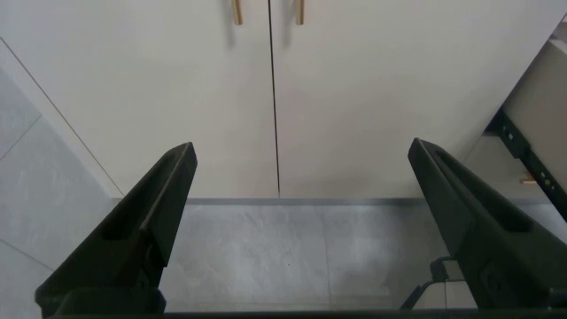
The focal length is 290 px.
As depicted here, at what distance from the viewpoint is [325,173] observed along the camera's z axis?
2.238 ft

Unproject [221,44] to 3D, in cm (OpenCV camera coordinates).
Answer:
(-9.3, -17.6, 42.7)

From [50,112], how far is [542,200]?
49.84 inches

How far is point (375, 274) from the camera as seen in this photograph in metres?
0.754

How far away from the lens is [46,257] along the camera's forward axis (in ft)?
1.844

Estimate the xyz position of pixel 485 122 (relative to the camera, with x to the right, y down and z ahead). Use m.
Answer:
(0.387, -0.077, 0.550)

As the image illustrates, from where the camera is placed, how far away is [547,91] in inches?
17.47

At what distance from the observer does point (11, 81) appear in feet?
1.572

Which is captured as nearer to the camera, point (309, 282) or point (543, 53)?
point (543, 53)

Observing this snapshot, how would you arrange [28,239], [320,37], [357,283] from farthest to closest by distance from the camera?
[357,283]
[28,239]
[320,37]

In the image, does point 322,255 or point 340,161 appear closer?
point 340,161

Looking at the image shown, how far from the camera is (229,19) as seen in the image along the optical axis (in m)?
0.399

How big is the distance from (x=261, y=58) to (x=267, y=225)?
1.796 feet

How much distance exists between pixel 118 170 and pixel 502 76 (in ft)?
2.604

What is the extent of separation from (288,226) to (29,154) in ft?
2.046

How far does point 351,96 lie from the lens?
50.2 centimetres

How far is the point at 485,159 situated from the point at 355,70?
406 millimetres

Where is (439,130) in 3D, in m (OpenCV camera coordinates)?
(0.308, -0.064, 0.568)

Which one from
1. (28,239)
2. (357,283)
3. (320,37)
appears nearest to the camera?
(320,37)

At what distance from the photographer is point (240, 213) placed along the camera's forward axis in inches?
35.32

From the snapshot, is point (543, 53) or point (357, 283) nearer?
point (543, 53)

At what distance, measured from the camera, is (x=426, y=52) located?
1.437 ft

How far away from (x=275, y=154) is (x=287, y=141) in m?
0.050
